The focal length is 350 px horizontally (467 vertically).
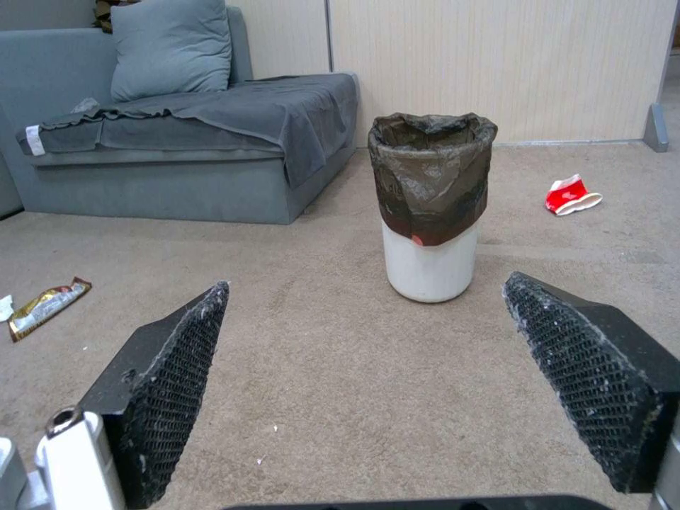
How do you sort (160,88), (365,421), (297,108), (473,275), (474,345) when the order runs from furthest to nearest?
(160,88)
(297,108)
(473,275)
(474,345)
(365,421)

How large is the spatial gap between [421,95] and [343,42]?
1.341ft

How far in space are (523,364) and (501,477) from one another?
201 millimetres

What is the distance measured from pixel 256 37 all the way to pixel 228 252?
1088 mm

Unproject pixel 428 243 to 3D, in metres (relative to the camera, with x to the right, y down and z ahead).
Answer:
(0.174, -0.025, 0.678)

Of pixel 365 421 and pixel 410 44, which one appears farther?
pixel 410 44

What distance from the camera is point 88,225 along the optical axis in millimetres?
1284

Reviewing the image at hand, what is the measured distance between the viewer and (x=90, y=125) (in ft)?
3.91

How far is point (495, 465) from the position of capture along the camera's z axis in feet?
1.48

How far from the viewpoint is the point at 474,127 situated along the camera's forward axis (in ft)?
2.39

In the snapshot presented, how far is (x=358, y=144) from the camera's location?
5.734ft

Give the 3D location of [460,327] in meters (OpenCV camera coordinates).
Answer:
(0.236, 0.099, 0.675)

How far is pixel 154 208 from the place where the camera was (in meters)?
1.30

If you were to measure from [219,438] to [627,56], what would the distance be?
168.9 centimetres

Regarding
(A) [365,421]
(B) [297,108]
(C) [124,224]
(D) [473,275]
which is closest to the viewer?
(A) [365,421]

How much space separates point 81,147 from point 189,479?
3.889ft

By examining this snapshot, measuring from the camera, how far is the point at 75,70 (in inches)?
61.87

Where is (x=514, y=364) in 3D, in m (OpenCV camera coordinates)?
(0.301, 0.134, 0.591)

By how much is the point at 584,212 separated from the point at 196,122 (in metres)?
1.17

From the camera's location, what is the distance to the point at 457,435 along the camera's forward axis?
0.49m

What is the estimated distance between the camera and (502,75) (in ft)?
4.76

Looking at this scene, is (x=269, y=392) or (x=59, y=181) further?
(x=59, y=181)
